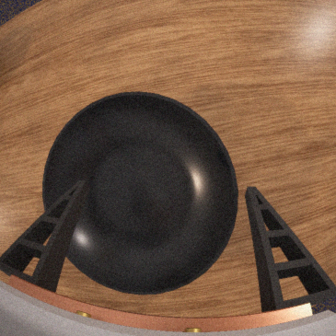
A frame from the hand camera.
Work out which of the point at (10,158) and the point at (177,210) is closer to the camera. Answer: point at (177,210)
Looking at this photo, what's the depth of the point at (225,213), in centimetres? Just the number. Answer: 14.5
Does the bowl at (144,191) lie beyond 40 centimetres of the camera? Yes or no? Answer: No.
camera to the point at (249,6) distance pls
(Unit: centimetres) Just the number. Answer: 17.9
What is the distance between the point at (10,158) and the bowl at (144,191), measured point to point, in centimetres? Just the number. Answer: 18.7
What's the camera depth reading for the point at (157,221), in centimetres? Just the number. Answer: 17.9
